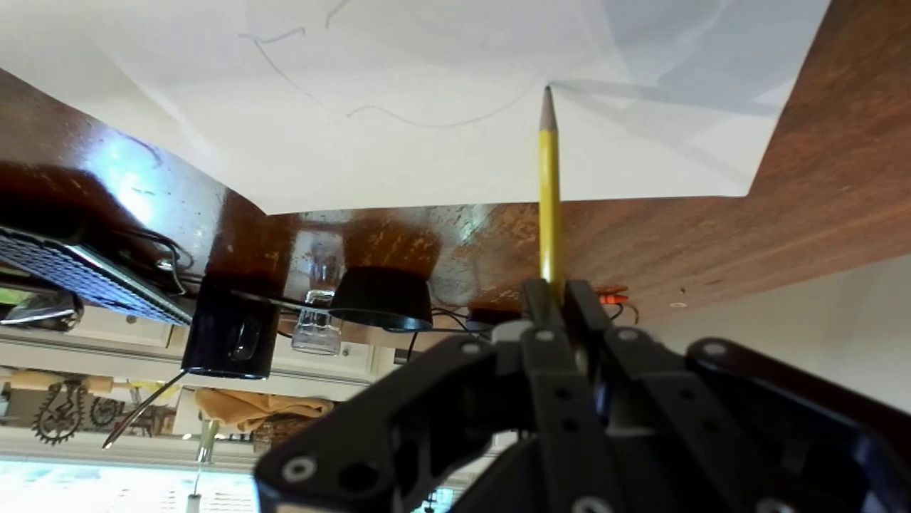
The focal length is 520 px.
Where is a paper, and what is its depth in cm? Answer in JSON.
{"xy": [346, 104], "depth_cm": 20.8}
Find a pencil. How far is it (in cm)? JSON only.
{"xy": [549, 161], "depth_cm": 16.5}
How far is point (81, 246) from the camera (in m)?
0.383
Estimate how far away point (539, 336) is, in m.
0.127
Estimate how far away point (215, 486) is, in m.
2.042
